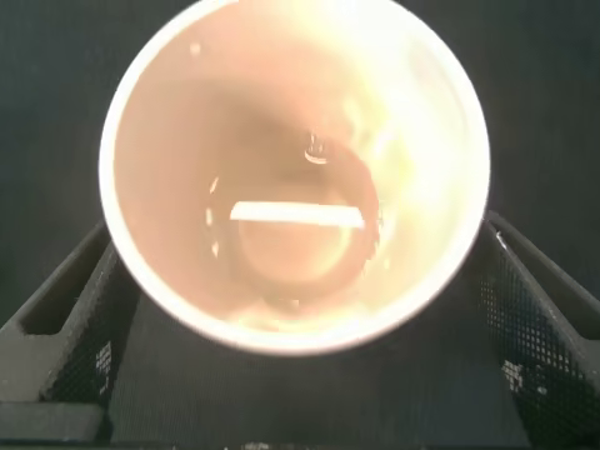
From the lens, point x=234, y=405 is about 0.17 m away.
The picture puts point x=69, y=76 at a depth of 0.19 m.
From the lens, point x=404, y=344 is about 0.17 m away.
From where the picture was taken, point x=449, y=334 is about 0.17 m away.
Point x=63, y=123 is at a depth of 0.19 m.
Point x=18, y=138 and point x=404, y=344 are 0.20 m apart.
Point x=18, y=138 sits 0.19 m from the camera.
